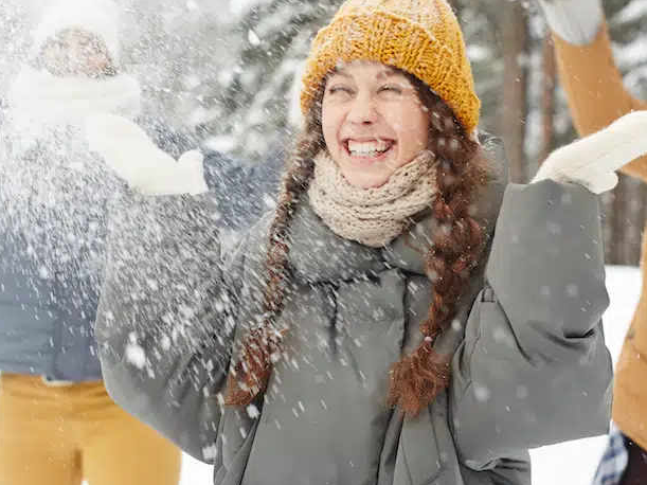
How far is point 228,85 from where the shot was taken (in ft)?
30.6

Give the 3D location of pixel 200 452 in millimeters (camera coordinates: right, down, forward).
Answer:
(-247, 425, 2087)

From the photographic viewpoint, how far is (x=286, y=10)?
910cm

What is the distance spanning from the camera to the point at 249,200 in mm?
2903

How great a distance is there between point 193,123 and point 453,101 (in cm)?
237

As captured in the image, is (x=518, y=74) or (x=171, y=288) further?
(x=518, y=74)

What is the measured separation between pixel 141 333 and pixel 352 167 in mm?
514

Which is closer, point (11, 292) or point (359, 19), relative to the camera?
point (359, 19)

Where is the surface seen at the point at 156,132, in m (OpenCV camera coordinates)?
(-0.45, -0.30, 2.84)

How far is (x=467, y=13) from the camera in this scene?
1364 centimetres

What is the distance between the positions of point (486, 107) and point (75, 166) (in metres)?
15.3

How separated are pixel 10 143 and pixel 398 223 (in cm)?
163

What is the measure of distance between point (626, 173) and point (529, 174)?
576 inches

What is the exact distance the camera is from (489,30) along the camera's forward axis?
1537 centimetres

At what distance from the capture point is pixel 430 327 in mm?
1850

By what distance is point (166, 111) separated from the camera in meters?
3.49

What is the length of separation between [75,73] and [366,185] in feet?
4.38

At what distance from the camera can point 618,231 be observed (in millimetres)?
22185

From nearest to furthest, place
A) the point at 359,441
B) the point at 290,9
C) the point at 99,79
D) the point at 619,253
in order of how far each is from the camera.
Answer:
the point at 359,441, the point at 99,79, the point at 290,9, the point at 619,253

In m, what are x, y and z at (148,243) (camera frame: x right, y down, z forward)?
(-0.33, 0.00, 1.99)

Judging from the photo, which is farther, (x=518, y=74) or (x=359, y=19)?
(x=518, y=74)

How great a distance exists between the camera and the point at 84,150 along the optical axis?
10.6ft

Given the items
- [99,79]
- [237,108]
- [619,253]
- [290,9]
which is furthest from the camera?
[619,253]
